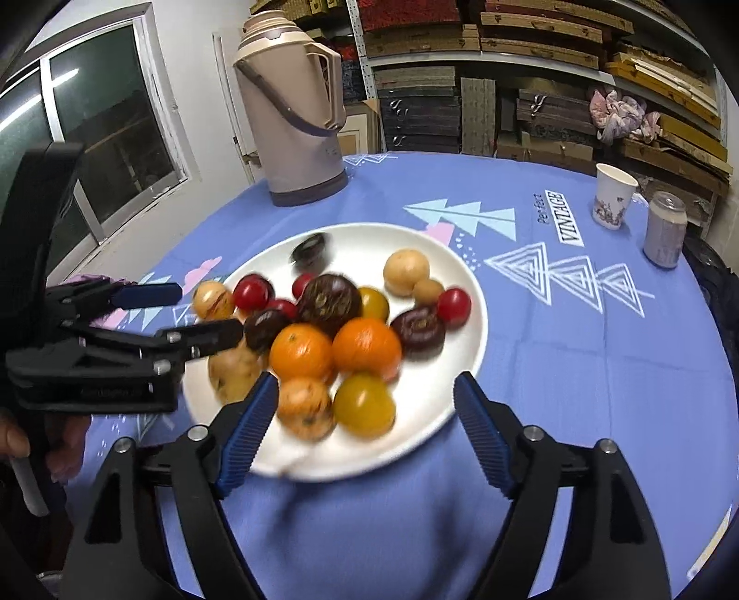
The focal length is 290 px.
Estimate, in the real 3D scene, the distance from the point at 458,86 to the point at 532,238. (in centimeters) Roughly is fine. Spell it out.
One hundred fourteen centimetres
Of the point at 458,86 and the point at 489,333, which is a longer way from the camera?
The point at 458,86
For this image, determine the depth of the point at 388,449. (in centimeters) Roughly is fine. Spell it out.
Fourteen centimetres
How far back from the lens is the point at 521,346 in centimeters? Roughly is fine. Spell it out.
Twenty centimetres
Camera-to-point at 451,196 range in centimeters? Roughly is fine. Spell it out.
Forty centimetres
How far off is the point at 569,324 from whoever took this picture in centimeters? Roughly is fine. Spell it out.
Twenty-one centimetres
